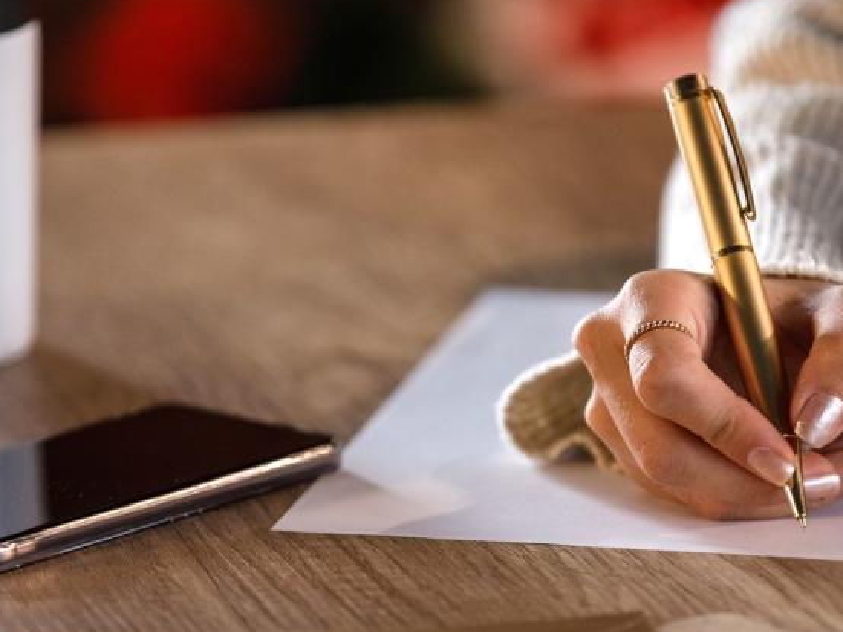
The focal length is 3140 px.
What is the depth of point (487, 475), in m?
0.931
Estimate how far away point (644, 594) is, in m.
0.833
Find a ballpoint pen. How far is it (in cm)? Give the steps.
Pixel: (736, 256)
Endpoints: (687, 75), (803, 525)
Apparent size = √((803 − 687)² + (525 − 75)²) = 465 px
Physical size ≈ 13.2 cm
Depth = focal length × physical size / apparent size = 3140 × 13.2 / 465 = 89.1 cm
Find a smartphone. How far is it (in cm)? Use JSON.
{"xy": [77, 487], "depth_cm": 88.6}
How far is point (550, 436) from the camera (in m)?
0.939
